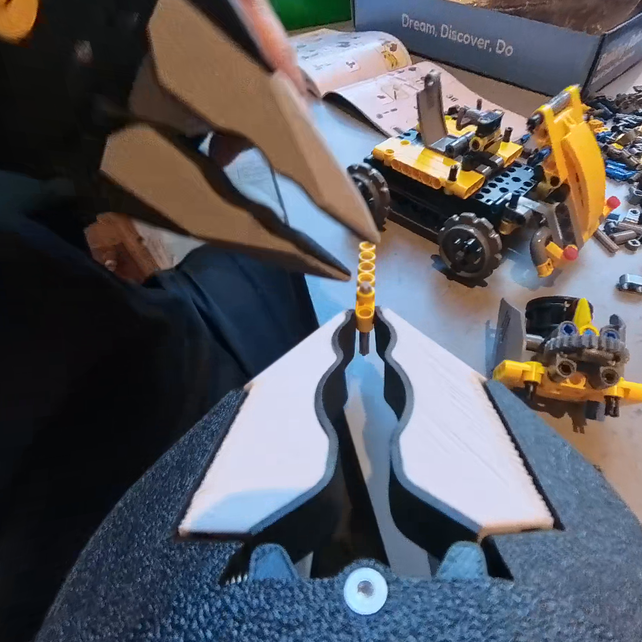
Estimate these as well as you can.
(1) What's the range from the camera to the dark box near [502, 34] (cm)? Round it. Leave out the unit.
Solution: 39
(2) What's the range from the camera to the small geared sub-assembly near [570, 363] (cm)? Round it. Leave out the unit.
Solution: 13
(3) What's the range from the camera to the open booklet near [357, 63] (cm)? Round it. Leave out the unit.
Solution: 42
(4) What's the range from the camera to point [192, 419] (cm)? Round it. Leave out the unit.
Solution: 18
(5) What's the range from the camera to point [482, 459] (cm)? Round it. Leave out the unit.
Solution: 7
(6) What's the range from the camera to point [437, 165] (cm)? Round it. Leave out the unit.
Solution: 24
